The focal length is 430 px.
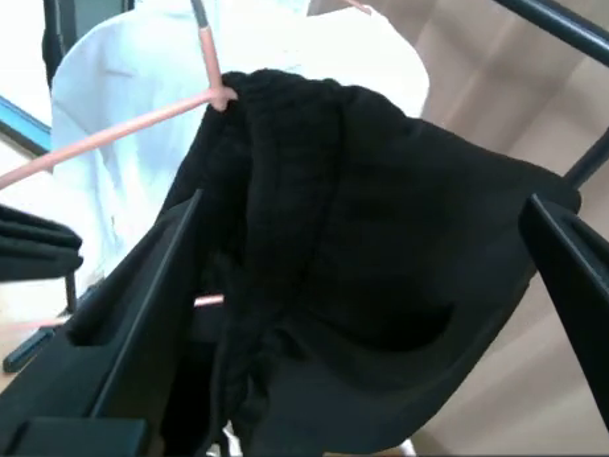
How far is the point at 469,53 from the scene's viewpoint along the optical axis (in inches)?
22.03

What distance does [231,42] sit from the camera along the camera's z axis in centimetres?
53.5

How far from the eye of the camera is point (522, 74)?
54.5cm

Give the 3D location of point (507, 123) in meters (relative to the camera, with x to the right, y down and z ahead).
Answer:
(0.297, -0.153, 0.599)

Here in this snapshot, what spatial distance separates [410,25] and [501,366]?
76.8cm

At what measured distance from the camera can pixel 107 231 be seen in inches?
24.72

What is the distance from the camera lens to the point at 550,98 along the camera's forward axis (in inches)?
21.67

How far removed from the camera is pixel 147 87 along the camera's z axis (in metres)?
0.497

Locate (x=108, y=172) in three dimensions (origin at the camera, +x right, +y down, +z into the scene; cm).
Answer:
(-24.8, -7.2, 56.1)

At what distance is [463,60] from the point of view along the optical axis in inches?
22.39

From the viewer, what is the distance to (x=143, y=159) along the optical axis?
0.560 metres

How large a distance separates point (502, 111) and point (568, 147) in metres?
0.108

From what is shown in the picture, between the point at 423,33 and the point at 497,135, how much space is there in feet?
0.608

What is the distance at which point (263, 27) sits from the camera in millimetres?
525

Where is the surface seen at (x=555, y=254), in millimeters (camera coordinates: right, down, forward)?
(75, 8, 122)
